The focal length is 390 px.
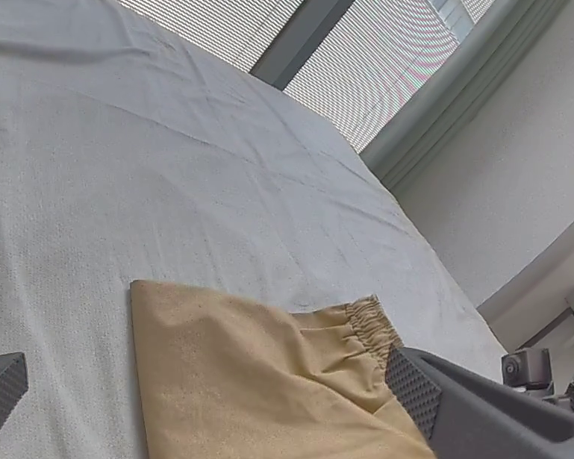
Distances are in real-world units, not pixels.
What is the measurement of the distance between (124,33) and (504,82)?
1.991 meters

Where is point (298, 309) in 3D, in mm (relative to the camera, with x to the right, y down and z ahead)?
(16, 99, 490)

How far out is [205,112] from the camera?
2.407 feet

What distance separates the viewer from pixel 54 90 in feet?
1.356

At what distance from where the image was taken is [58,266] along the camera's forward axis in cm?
28.0

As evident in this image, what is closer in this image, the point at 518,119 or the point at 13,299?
the point at 13,299

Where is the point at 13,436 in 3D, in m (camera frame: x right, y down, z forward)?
(-0.152, 0.132, 0.183)

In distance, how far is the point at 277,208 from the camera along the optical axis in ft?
2.141

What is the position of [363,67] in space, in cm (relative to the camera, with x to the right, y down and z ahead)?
(35.4, -69.3, 161.9)

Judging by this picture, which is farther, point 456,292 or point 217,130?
point 456,292

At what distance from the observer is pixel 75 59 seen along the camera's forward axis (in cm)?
50.3

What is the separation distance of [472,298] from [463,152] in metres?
0.757

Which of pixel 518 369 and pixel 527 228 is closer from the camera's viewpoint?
pixel 518 369

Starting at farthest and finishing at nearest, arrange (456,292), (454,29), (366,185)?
1. (454,29)
2. (366,185)
3. (456,292)

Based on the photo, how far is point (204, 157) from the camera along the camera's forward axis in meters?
0.592

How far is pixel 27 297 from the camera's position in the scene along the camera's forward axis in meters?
0.243

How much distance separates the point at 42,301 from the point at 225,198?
0.328 metres

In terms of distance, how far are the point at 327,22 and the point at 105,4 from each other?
860 millimetres

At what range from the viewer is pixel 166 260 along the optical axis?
0.380 m

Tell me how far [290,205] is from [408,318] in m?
0.301

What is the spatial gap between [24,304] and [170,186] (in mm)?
261

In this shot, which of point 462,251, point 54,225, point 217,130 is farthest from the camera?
point 462,251

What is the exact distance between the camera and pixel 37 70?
41.2 cm
